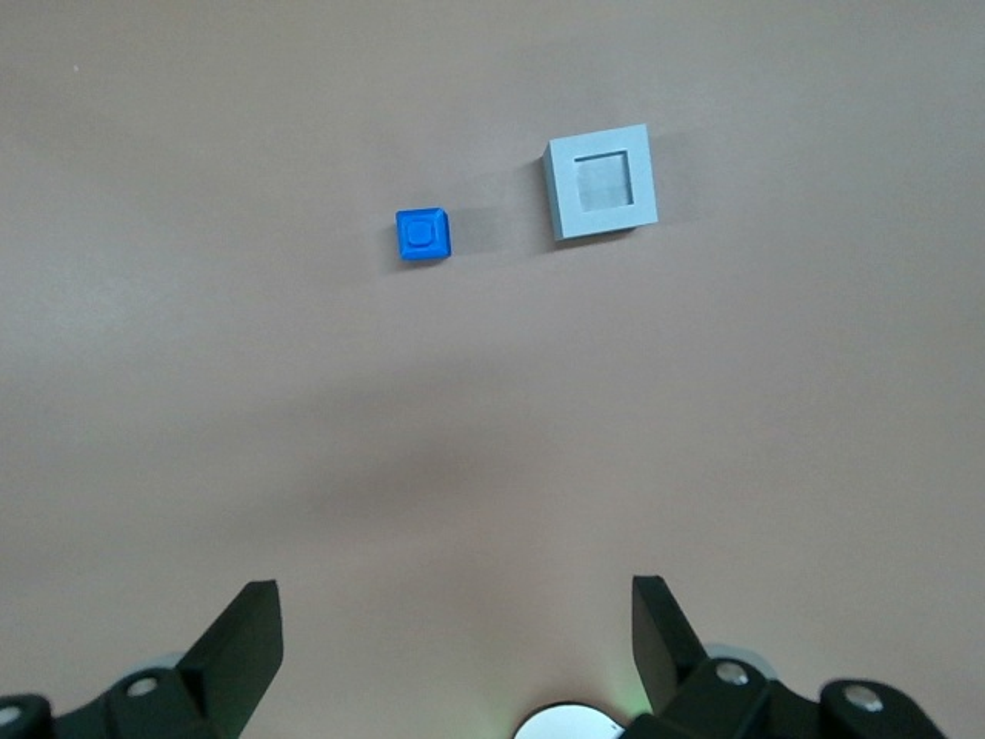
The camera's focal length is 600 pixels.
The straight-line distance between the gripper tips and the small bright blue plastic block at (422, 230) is 443 mm.
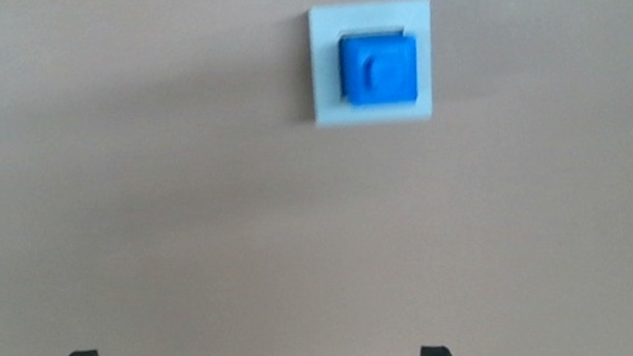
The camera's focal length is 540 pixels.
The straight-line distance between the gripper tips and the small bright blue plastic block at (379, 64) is 276 mm.
